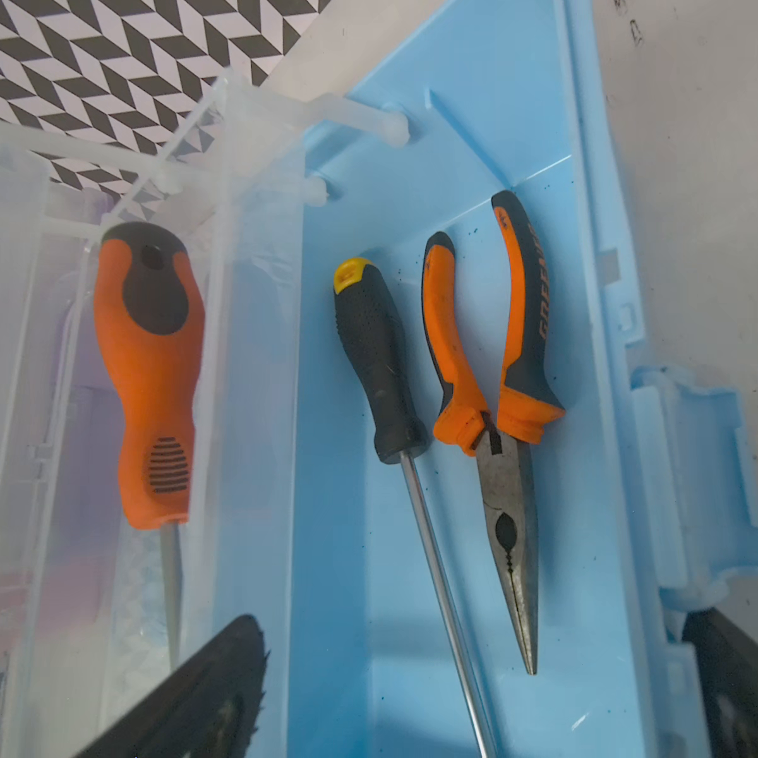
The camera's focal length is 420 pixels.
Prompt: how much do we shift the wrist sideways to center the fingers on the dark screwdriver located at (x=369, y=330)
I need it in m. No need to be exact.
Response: left by 0.03 m

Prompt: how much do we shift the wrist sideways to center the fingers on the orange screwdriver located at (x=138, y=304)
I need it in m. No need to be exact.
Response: left by 0.11 m

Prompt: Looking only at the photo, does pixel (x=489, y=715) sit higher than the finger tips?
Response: no

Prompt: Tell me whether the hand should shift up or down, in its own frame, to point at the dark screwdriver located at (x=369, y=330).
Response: up

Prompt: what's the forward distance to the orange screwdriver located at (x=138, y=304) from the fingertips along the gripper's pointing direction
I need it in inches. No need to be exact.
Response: about 3 in

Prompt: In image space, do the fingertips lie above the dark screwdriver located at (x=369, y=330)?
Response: no

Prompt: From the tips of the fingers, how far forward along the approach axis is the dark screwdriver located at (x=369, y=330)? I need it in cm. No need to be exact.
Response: about 12 cm

